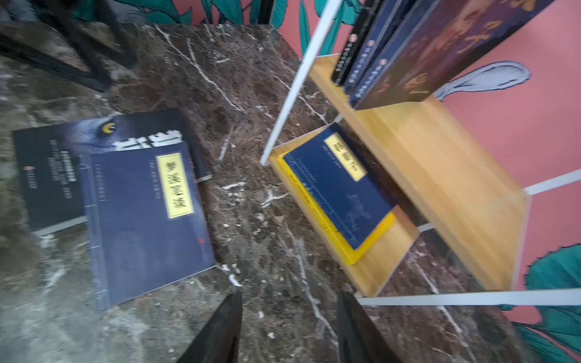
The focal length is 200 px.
If the column index for the yellow book at column 330, row 232 were accidentally copied from the black wolf-eyed book at column 50, row 175, would it be too small or too large, with columns numbered left to right?
too small
If the wrist rolled 180 degrees so the camera is upside down, would the yellow book at column 330, row 232 show up to the right or left of the black wolf-eyed book at column 50, row 175?
left
In a coordinate system for this image where y increases upward, would the black wolf-eyed book at column 50, row 175 get a higher y value than the yellow book at column 330, row 232?
yes
Suppose you tipped the photo onto its side so its top edge faced right. Which of the black wolf-eyed book at column 50, row 175 or the yellow book at column 330, row 232 would sit nearer the left edge?
the yellow book
